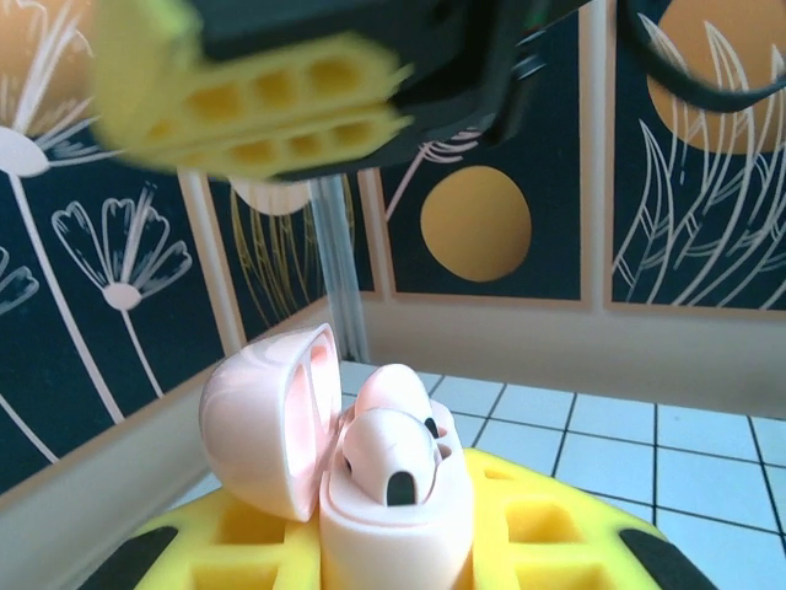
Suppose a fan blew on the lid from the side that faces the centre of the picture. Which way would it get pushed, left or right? left
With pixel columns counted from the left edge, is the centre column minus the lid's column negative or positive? positive
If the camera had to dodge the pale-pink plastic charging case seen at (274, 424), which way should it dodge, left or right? right
